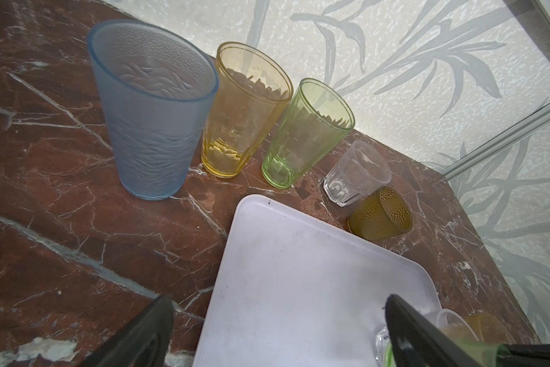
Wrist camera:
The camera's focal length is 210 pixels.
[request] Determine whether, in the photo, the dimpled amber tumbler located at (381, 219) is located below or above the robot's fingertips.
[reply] The dimpled amber tumbler located at (381, 219) appears above the robot's fingertips in the photo.
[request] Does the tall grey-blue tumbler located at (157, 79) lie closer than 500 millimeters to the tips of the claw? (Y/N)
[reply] Y
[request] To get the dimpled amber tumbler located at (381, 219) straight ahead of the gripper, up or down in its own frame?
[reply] Move down.
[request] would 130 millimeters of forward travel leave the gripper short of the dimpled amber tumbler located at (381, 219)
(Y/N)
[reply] Y
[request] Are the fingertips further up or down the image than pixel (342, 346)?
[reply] The fingertips are further up in the image.
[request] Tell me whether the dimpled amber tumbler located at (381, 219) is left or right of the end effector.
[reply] Right, judging by the image.
